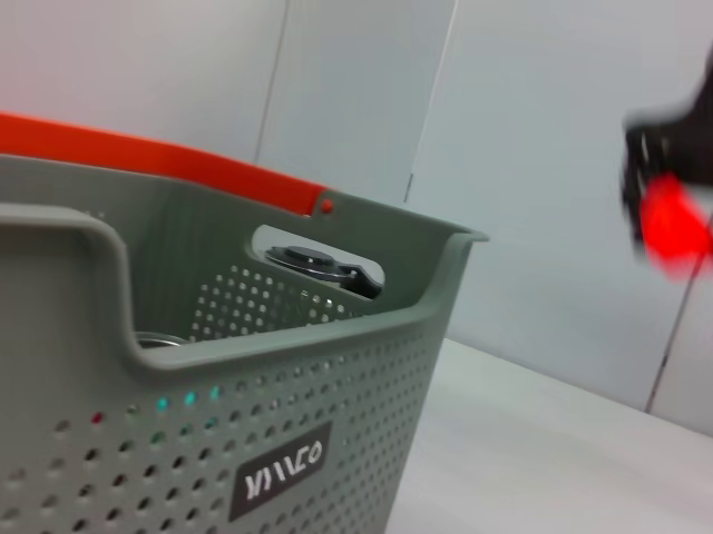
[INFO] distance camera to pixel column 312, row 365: 24.7 cm
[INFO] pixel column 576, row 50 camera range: 86.6 cm
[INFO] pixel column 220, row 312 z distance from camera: 49.4 cm
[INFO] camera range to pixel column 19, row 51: 43.1 cm
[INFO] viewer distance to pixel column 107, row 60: 48.6 cm
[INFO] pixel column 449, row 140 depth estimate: 95.3 cm
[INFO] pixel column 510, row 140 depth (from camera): 91.3 cm
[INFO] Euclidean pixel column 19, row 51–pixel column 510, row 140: 64.3 cm
